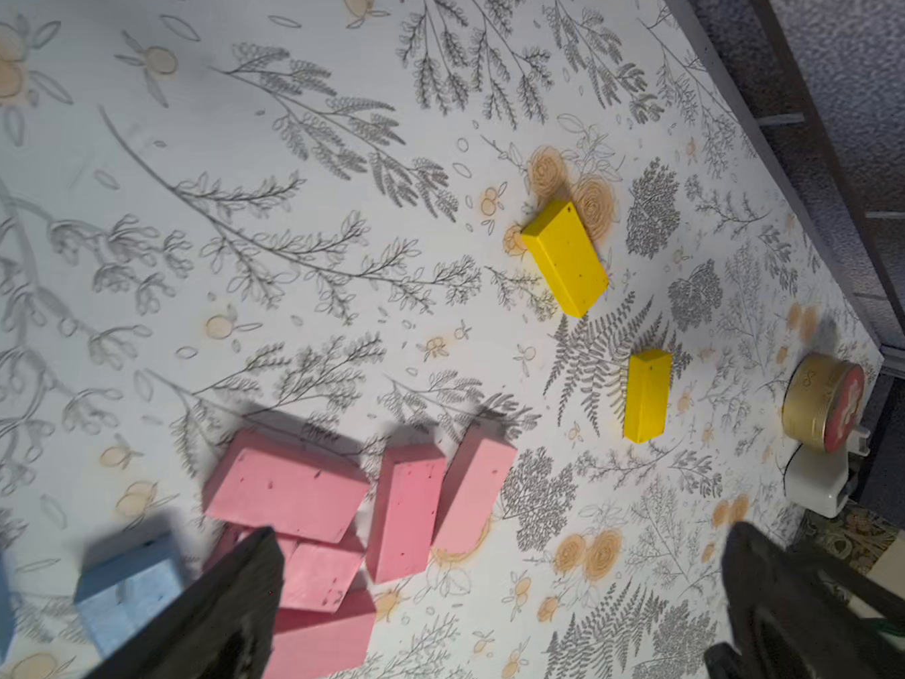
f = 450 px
Operator: If the light blue block near (130, 587) tows the small magenta cube near (286, 486) behind it, which way is the pair heading in the image, left or right?
Robot: left
Operator: If a vertical line through the gripper splits the frame and I delete the piece lacking the light blue block near (130, 587), is it the left or right piece that gets deleted?
Robot: right
Operator: To bring the small magenta cube near (286, 486) within the gripper's grasp, should the gripper travel toward the camera image's right side?
Robot: no
